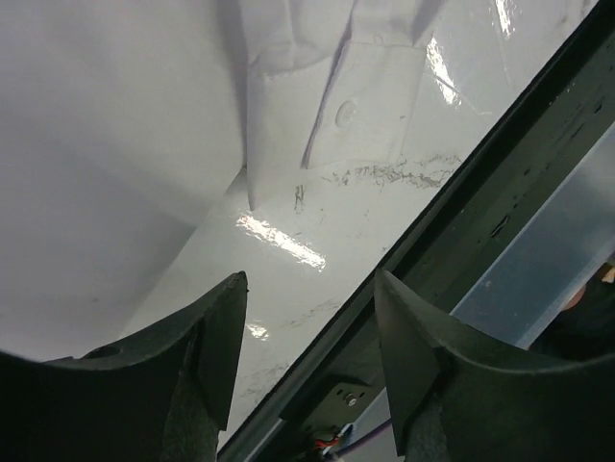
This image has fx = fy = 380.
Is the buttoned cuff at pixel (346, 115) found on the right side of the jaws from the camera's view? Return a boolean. true
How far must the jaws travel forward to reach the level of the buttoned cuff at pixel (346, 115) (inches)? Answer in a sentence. The forward distance from the fingertips along the tool axis to the buttoned cuff at pixel (346, 115) is 2.2 inches.
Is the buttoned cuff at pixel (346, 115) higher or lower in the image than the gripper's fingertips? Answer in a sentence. In the image, the buttoned cuff at pixel (346, 115) appears higher than the gripper's fingertips.
